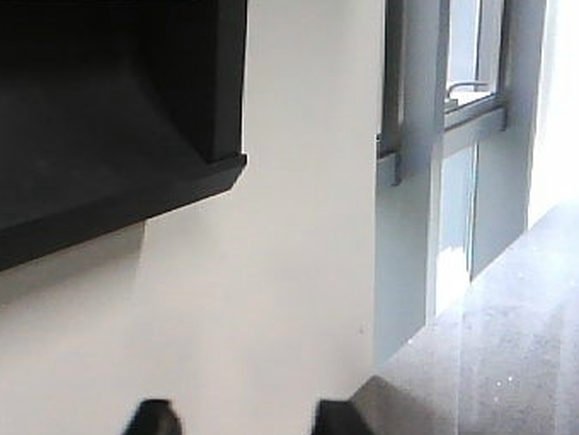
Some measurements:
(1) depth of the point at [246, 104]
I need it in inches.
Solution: roughly 25.1 in
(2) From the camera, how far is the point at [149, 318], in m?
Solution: roughly 0.564 m
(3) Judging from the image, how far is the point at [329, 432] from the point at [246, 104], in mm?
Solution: roughly 549 mm
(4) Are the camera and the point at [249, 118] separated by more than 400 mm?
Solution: yes
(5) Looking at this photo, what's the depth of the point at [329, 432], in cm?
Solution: roughly 10.0 cm
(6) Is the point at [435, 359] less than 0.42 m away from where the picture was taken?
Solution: no
